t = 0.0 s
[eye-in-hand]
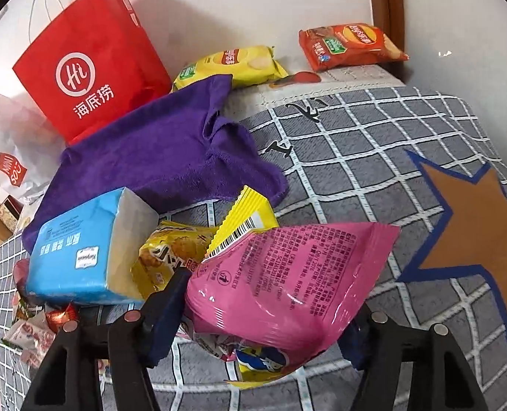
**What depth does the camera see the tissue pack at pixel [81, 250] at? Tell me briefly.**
That's 5.2 inches.

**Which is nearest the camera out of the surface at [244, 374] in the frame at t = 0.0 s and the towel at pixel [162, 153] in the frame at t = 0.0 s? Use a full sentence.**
The surface at [244, 374] in the frame at t = 0.0 s is nearer.

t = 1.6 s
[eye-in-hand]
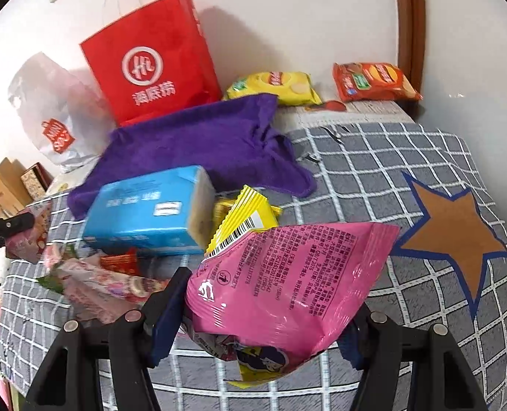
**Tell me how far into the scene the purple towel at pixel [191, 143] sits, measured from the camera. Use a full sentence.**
The camera is 14.9 inches from the purple towel at pixel [191, 143].

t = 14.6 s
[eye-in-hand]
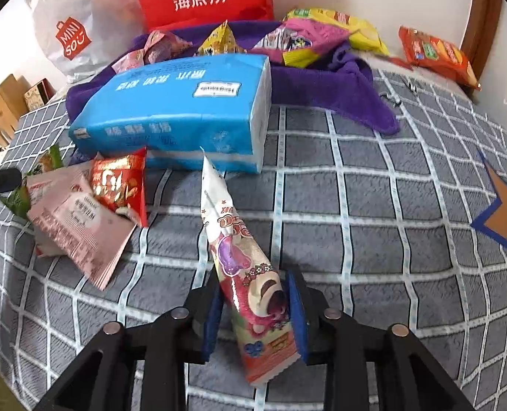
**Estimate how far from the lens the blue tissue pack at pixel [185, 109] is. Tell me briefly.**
Estimated at 4.7 inches.

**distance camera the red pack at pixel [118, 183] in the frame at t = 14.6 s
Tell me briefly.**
Depth: 5.2 inches.

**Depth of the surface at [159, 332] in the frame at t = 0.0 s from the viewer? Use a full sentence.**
The surface at [159, 332] in the frame at t = 0.0 s sits about 2.7 inches away.

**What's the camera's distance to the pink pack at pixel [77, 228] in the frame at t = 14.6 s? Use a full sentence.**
The pink pack at pixel [77, 228] in the frame at t = 14.6 s sits about 4.4 inches away.

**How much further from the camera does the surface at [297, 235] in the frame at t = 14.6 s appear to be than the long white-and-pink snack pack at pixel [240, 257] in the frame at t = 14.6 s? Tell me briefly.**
Just about 1.4 inches.

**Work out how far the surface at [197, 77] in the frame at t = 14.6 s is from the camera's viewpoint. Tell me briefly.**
5.2 inches from the camera.

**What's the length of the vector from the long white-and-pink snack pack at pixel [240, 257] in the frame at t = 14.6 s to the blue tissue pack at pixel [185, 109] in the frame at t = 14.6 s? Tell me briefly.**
Close to 3.5 inches.

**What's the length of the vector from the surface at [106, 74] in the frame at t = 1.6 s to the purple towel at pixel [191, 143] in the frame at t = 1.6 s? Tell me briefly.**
Somewhere around 9.9 inches.

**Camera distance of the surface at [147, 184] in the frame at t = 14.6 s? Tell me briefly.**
About 6.4 inches from the camera.

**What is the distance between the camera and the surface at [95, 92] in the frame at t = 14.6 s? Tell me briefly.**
That's 7.9 inches.

